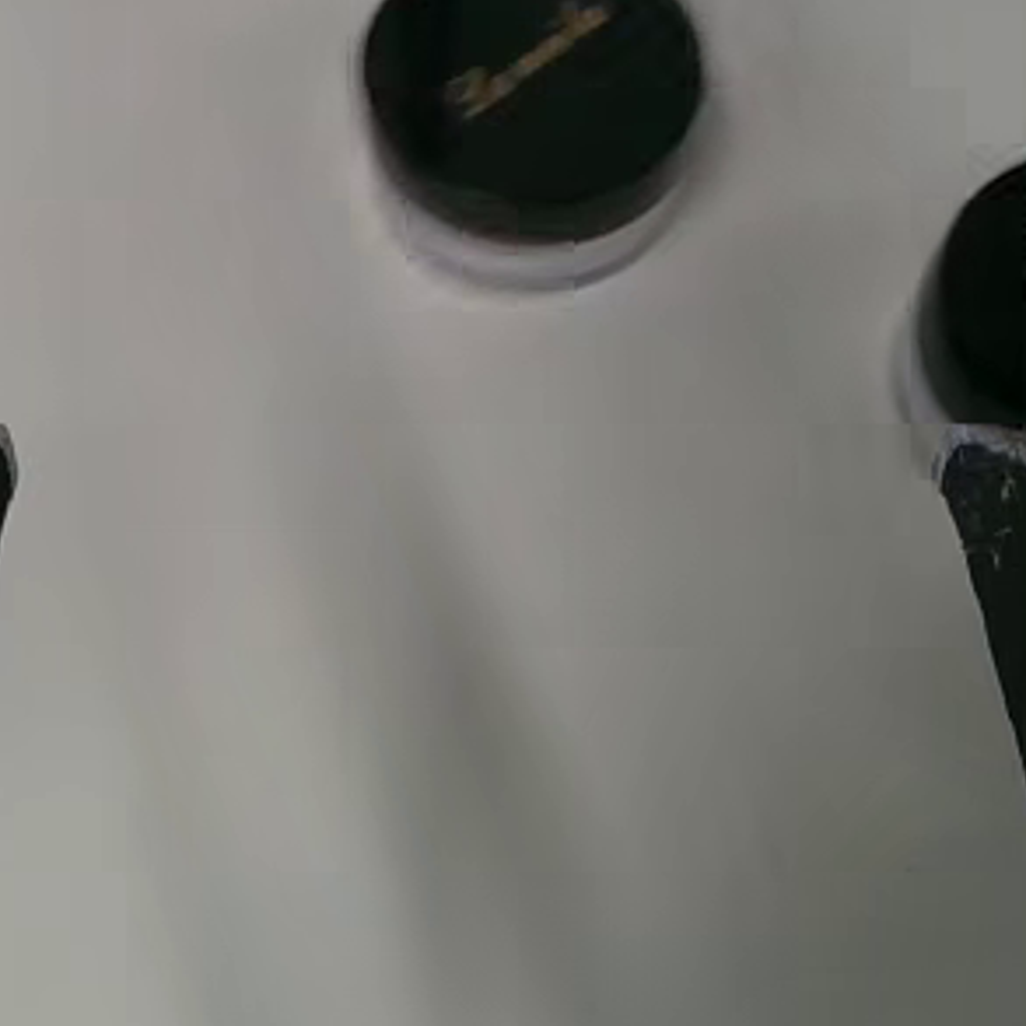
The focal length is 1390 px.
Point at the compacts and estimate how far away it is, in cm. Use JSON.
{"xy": [527, 92], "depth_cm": 20.3}
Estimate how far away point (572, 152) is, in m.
0.198
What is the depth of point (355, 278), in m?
0.220
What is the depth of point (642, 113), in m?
0.200
